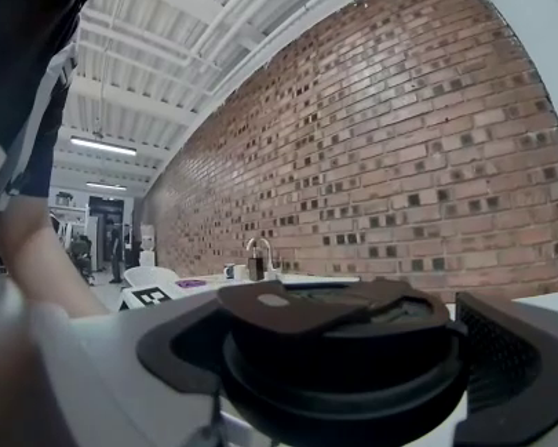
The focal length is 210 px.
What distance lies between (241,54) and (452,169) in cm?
230.0

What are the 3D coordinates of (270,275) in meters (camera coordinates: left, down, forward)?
(0.050, 0.278, 1.161)

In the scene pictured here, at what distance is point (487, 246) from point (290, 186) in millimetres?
959

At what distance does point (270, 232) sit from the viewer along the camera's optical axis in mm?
1275

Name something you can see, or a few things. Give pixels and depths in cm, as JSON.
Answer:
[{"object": "black lid", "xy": [341, 349], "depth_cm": 8.2}]

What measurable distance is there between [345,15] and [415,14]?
50.3cm

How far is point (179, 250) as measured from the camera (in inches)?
110.35

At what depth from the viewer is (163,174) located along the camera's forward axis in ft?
13.558

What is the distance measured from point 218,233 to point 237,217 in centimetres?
36.3

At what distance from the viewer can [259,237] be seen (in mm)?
1364

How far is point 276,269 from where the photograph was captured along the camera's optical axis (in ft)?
3.752

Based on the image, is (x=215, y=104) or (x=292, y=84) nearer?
(x=292, y=84)

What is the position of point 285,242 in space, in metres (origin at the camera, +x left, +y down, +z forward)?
(-0.036, 0.102, 1.170)

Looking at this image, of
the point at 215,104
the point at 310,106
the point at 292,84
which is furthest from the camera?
the point at 215,104

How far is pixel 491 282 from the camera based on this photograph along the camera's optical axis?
42.9 cm

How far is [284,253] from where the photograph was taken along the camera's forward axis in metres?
1.177

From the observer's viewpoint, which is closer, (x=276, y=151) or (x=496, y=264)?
(x=496, y=264)

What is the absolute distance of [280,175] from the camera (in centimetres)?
122.2
